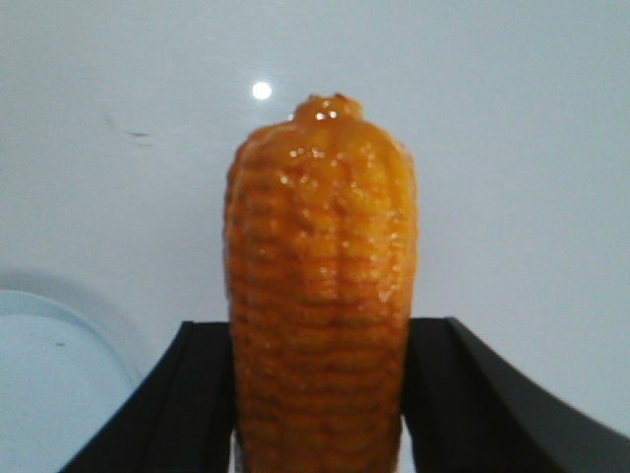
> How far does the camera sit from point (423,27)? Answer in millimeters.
Around 313 millimeters.
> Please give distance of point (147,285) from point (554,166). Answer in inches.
Around 9.9 inches.
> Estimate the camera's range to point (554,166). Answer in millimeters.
It's about 292 millimeters away.
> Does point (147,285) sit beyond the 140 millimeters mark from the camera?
Yep.
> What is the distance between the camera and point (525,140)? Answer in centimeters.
It's 29.6 centimeters away.
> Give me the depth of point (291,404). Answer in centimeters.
9.2 centimeters from the camera.
